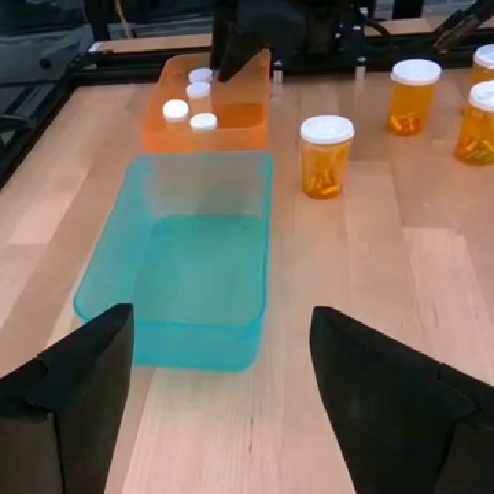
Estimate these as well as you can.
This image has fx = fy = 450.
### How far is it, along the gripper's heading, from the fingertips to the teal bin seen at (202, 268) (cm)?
26.5 cm

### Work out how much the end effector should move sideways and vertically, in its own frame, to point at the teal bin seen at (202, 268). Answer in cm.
right: 0.4 cm, then down: 9.1 cm

